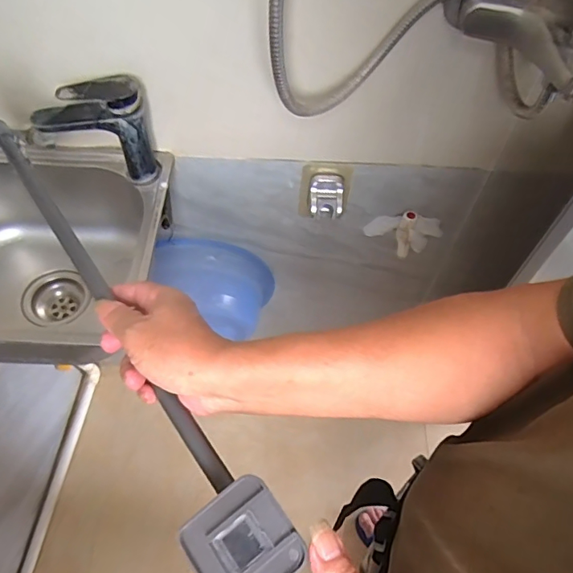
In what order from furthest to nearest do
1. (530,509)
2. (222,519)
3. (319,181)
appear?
(319,181) > (222,519) > (530,509)

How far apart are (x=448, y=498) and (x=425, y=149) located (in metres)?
0.564

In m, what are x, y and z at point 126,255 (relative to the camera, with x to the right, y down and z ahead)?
(-0.273, -0.052, 0.846)

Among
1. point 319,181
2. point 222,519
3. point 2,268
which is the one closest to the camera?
point 222,519

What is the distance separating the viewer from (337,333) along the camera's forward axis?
1.135 feet

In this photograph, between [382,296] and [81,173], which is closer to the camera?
[81,173]

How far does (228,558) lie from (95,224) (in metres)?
0.716

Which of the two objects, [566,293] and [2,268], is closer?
[566,293]

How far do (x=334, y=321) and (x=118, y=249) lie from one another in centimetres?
56.7

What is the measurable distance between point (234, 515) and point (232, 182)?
2.041 ft

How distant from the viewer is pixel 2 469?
1042mm

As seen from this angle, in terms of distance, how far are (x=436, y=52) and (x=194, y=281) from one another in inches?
20.74

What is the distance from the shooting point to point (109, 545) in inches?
47.76

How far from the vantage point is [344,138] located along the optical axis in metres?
0.734

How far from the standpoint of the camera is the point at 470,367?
1.089 feet

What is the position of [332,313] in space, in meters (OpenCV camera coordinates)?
(0.110, 0.064, 1.178)

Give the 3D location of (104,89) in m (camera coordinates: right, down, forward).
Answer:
(-0.228, -0.247, 0.631)

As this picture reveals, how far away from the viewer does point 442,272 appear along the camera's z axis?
1.031 m

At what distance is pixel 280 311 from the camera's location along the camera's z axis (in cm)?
114.4

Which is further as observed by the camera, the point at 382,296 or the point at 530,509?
the point at 382,296

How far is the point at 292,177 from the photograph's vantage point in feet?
2.651

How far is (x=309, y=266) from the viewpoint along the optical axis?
3.319 ft

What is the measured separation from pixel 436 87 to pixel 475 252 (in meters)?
0.452
